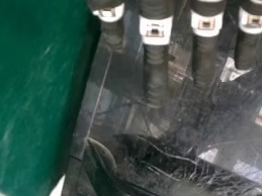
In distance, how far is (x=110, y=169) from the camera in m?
0.26

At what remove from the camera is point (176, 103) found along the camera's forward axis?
0.740 ft

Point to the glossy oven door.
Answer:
(256, 110)

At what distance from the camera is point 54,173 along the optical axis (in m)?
0.29

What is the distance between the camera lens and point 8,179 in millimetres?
218

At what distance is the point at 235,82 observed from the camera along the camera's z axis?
0.684 feet

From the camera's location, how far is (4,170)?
0.21m

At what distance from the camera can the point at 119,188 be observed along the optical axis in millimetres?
247
